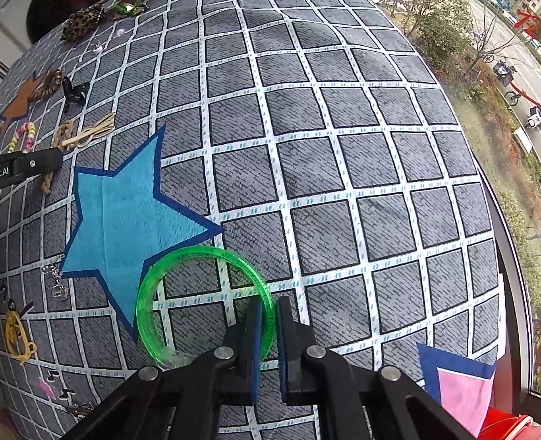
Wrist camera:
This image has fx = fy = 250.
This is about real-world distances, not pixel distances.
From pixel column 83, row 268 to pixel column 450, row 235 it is 24.9 cm.
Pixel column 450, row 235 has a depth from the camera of 13.0 cm.
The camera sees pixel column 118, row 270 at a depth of 13.0 cm.
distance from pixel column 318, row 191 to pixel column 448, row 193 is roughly 9.5 cm
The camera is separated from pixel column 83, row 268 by 13.0 cm.
